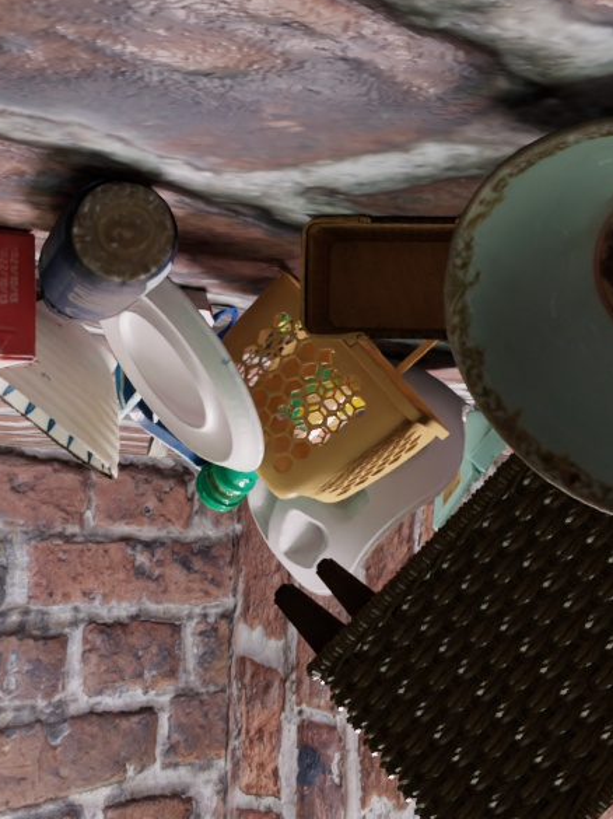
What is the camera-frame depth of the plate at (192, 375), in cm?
75.3
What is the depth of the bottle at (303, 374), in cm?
105.2
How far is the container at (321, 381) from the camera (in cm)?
83.4
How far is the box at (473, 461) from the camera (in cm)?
120.3
